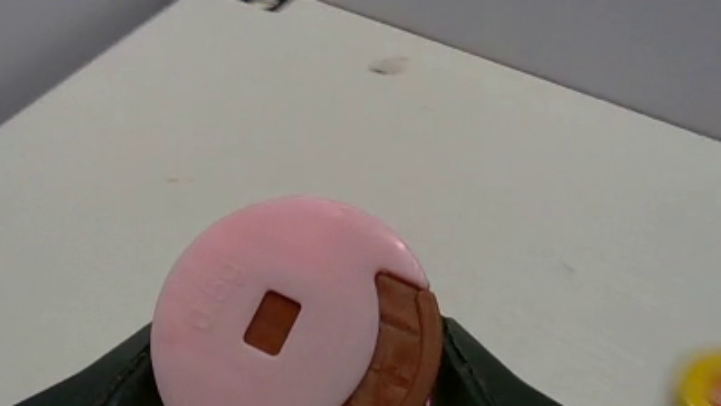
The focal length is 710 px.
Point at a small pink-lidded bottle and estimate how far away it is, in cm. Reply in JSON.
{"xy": [296, 343], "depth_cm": 11.1}
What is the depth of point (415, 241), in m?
0.508
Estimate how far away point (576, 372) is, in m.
0.428
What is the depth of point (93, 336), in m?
0.492
